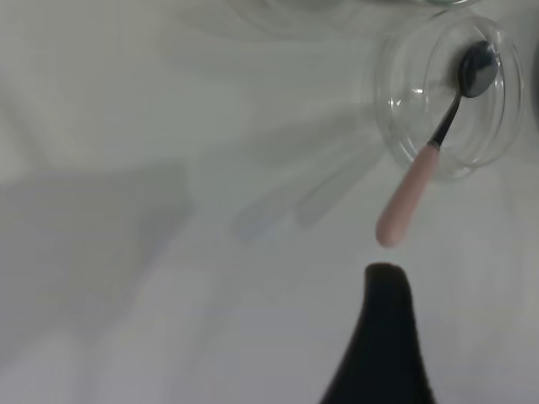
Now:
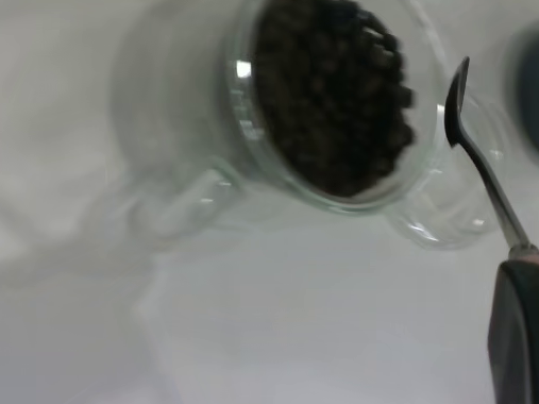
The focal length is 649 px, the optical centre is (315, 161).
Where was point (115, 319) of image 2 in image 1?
[120, 49]
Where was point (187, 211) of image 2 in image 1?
out of view
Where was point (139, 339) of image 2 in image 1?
[136, 81]
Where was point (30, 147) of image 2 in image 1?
out of view
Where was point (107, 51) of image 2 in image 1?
out of view
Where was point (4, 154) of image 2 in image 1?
out of view
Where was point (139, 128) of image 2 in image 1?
out of view
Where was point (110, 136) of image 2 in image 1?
out of view
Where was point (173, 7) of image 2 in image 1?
out of view
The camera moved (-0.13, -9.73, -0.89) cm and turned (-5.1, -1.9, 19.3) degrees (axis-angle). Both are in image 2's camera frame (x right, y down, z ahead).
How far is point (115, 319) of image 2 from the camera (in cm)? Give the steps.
In image 1: (120, 49)
Lens distortion: small
Without the rotation = (120, 49) rotated by (5.1, 1.9, -19.3) degrees = (104, 59)
Disparity in y = 59 − 319 = -260 px
Pixels from centre = 59 − 161 = -102 px
Depth = (focal length × move down − pixels from centre × move ahead) ÷ disparity = (649 × (-9.73) − (-102) × (-0.89)) ÷ (-260) = (-6314.77 − 90.78) ÷ (-260) = -6405.55 ÷ (-260) = 24.6 cm
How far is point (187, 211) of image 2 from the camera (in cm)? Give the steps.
In image 1: out of view, so can't triangulate
Estimated depth ≈ 26.7 cm
